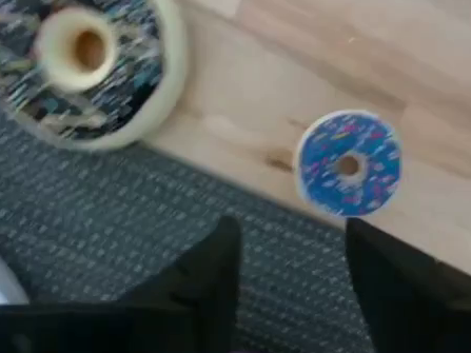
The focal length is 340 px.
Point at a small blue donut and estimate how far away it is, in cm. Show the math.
Location: (350, 136)
Opposite edges: (296, 163), (399, 163)
Span in the image = 399 − 296 = 103 px
Real span ≈ 4.6 cm
Depth = focal length × real span ÷ span in the image = 340 × 4.6 ÷ 103 = 15.2 cm
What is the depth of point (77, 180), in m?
0.170
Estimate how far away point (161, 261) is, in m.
0.177
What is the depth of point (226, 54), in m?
0.159
